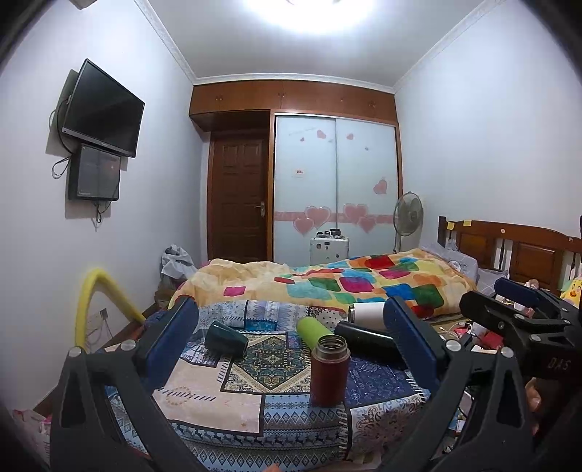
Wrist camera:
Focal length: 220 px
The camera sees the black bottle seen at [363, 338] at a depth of 44cm.
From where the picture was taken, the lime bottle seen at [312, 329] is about 48cm away.
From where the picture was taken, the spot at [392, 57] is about 159cm away.
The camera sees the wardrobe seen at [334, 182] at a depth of 239cm.
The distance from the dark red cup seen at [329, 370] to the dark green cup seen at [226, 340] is 25cm.
